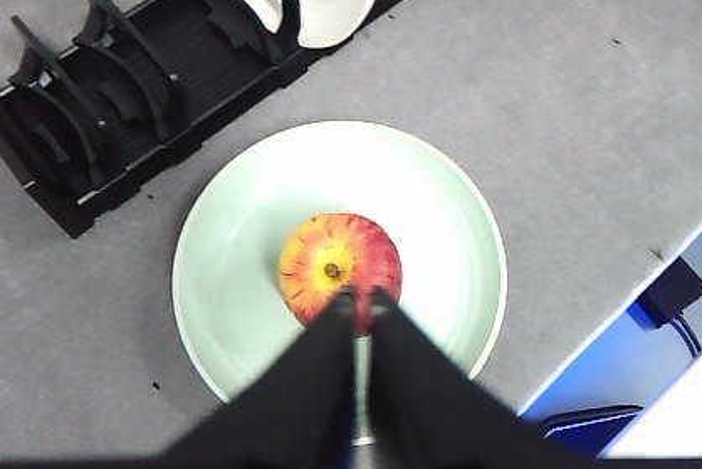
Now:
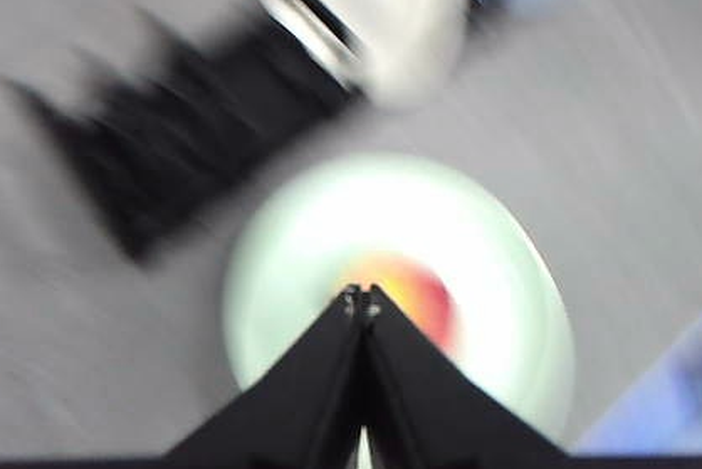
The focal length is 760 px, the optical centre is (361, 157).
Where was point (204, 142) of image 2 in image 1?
[145, 107]
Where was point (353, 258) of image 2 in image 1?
[304, 220]
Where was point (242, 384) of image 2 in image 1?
[191, 352]
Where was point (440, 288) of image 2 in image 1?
[389, 245]
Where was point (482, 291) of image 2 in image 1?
[435, 248]
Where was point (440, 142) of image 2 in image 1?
[391, 100]
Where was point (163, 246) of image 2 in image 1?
[106, 216]
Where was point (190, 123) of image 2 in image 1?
[130, 89]
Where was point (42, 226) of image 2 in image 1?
out of view
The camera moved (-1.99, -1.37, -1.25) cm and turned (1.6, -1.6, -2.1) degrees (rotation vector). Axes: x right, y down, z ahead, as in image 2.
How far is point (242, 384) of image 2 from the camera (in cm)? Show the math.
Match in image 1: (191, 352)
Lens distortion: small
With the camera's turn undone = (191, 352) rotated by (-1.6, 1.6, 2.1) degrees = (205, 368)
Disparity in x = 205 - 242 = -37 px
Pixels from centre = 205 - 361 = -156 px
Depth = (focal length * move right - pixels from centre * move ahead) / disparity = (760 * (-1.99) - (-156) * (-1.25)) / (-37) = (-1512.4 - 195) / (-37) = -1707.4 / (-37) = 46.1 cm
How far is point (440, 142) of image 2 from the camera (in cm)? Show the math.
Match in image 1: (391, 100)
Lens distortion: small
With the camera's turn undone = (391, 100) rotated by (-1.6, 1.6, 2.1) degrees = (414, 123)
Disparity in x = 414 - 440 = -26 px
Pixels from centre = 414 - 361 = 53 px
Depth = (focal length * move right - pixels from centre * move ahead) / disparity = (760 * (-1.99) - 53 * (-1.25)) / (-26) = (-1512.4 - (-66.25)) / (-26) = -1446.15 / (-26) = 55.6 cm
